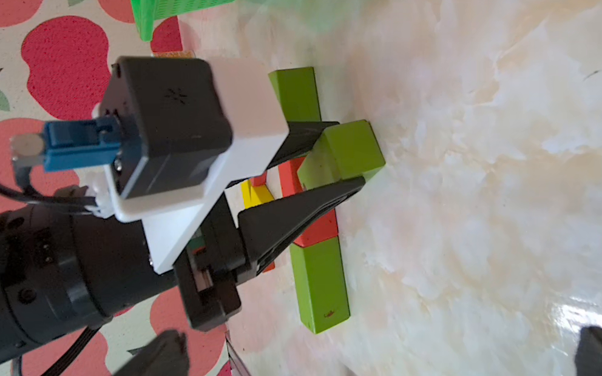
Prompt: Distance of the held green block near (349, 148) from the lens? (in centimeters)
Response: 23.6 cm

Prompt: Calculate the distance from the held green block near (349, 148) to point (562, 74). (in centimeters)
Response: 12.9 cm

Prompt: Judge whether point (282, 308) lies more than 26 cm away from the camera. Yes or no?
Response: yes

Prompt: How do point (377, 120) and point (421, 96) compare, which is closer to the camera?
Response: point (421, 96)

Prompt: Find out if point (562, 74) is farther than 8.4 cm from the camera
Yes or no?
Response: yes

